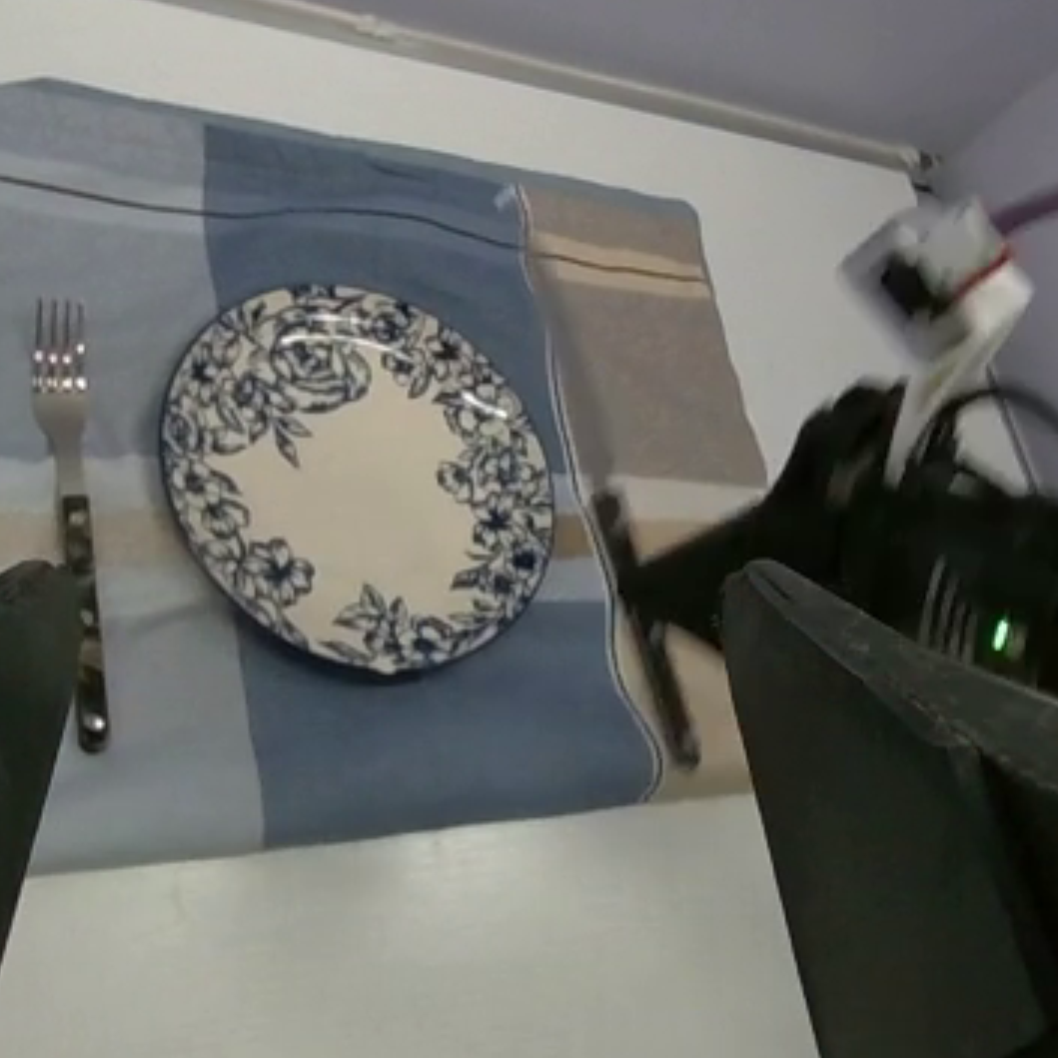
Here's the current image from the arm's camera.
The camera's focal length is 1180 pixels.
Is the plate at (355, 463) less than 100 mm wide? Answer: no
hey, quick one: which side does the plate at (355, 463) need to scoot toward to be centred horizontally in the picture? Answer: right
